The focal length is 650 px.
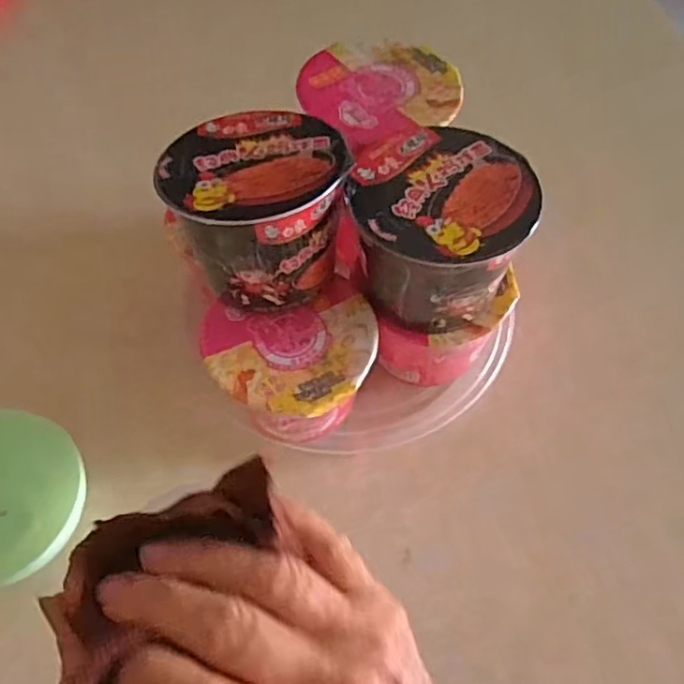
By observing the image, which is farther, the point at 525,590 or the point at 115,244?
the point at 115,244

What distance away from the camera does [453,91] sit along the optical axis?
387 mm

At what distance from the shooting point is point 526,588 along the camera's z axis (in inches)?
14.53

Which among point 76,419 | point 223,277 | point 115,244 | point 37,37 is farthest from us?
point 37,37

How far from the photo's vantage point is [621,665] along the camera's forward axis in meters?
0.351

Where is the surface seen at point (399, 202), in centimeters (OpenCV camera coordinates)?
(3.0, -7.1, 33.2)

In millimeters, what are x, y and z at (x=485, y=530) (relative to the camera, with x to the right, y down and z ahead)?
(86, 112, 386)

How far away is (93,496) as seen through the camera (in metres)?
0.393

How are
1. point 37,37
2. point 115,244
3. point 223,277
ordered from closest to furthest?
point 223,277
point 115,244
point 37,37

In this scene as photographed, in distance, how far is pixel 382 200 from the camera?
33.2 cm

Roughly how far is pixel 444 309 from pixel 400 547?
144 millimetres

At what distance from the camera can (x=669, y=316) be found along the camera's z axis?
1.509 ft

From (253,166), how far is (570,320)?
0.878 feet

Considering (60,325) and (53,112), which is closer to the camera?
(60,325)

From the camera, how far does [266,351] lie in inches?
14.24

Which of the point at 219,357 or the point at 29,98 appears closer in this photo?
the point at 219,357

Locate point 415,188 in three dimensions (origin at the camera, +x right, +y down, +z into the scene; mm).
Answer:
(38, -80, 337)

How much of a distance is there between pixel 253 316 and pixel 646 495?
0.263 meters

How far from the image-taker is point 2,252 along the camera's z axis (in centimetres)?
49.9

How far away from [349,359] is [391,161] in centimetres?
10.9

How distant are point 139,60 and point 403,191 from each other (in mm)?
560

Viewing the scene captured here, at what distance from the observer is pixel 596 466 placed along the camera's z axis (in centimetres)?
40.7

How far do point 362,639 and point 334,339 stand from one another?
184 millimetres
